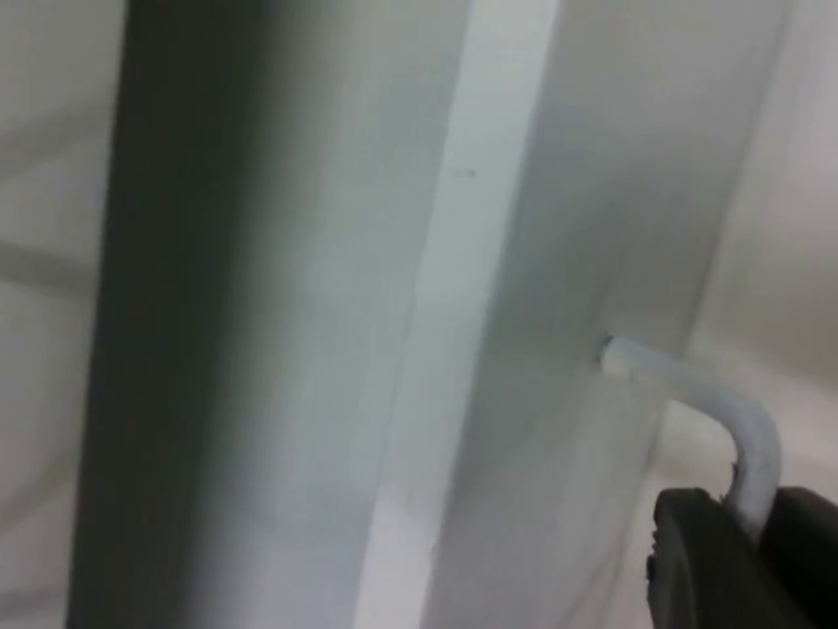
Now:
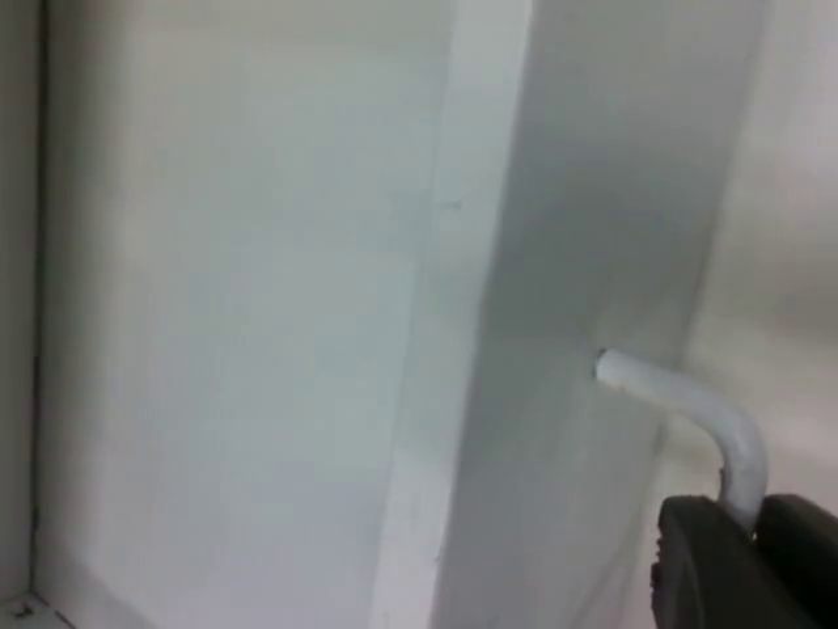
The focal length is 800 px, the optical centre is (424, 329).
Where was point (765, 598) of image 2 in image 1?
on the gripper
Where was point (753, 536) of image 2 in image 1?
on the gripper
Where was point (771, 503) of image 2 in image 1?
on the gripper
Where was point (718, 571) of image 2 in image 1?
on the gripper
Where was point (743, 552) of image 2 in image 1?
on the gripper
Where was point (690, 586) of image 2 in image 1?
on the gripper
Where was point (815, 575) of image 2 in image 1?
on the gripper
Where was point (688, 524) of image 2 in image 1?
on the gripper
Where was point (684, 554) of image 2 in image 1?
on the gripper
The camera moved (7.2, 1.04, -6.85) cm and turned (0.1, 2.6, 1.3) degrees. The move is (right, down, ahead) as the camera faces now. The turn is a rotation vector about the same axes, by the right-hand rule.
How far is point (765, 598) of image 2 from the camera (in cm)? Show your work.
Match in image 1: it moves with the camera, so can't triangulate
Depth by eye ~ 8.7 cm
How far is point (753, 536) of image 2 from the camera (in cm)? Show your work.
Match in image 1: it moves with the camera, so can't triangulate
Depth by eye ~ 10.9 cm
